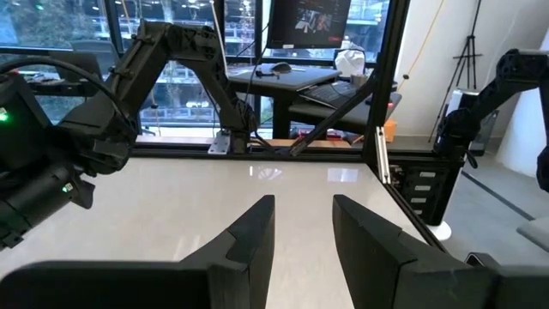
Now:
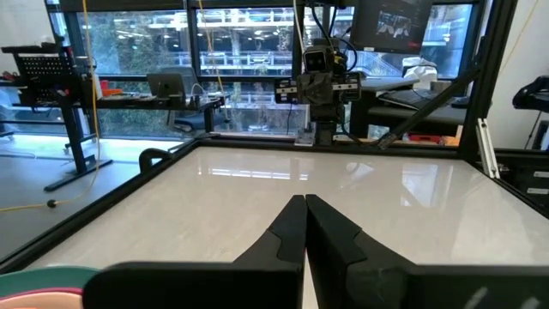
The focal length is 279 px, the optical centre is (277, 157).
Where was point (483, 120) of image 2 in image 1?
[380, 128]
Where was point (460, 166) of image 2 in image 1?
[361, 170]
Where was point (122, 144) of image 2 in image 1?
hidden
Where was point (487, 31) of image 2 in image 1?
[383, 48]
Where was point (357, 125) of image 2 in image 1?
[280, 122]
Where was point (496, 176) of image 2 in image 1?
[387, 181]
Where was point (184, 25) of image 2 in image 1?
out of view
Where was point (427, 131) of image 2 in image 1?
[341, 130]
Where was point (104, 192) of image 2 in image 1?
hidden
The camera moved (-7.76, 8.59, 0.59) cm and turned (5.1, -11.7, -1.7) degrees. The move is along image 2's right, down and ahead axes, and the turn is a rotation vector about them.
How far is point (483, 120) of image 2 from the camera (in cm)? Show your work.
In image 1: (380, 128)
Lens distortion: small
Without the rotation = (380, 128) rotated by (-5.1, 11.7, 1.7) degrees = (451, 156)
Parallax in y = 156 - 120 = 36 px
Pixels from centre = 156 - 157 = -1 px
Depth = (focal length * move down - pixels from centre * move ahead) / parallax = (279 * 8.59 - (-1) * 0.59) / 36 = (2396.61 - (-0.59)) / 36 = 2397.2 / 36 = 66.6 cm
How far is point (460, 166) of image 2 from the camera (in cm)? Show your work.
In image 1: (361, 170)
Lens distortion: small
Without the rotation = (361, 170) rotated by (-5.1, 11.7, 1.7) degrees = (428, 201)
Parallax in y = 201 - 166 = 35 px
Pixels from centre = 201 - 157 = 44 px
Depth = (focal length * move down - pixels from centre * move ahead) / parallax = (279 * 8.59 - 44 * 0.59) / 35 = (2396.61 - 25.96) / 35 = 2370.65 / 35 = 67.7 cm
